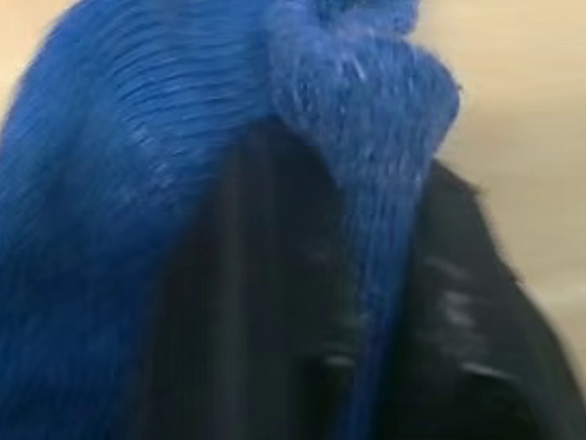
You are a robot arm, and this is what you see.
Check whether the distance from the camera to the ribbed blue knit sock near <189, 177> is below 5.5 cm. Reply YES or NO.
NO
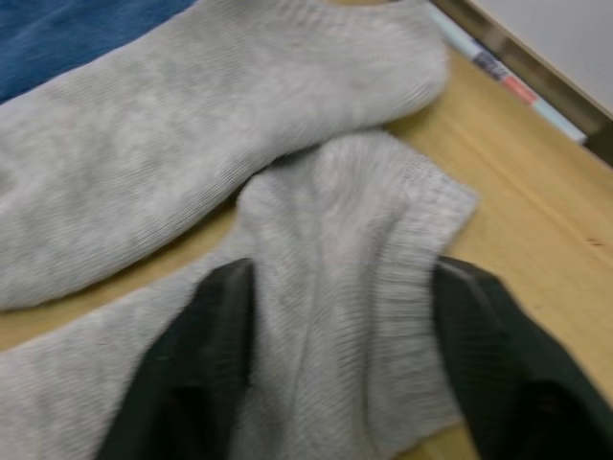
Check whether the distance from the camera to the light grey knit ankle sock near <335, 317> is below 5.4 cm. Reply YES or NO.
NO
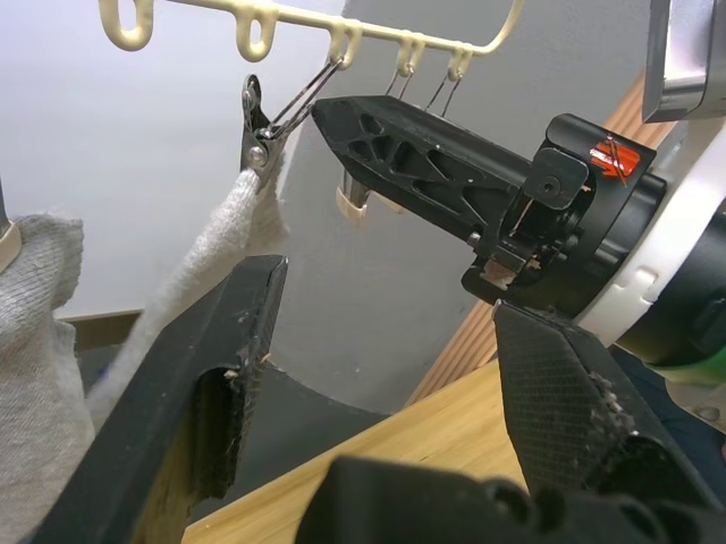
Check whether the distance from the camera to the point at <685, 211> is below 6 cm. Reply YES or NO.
NO
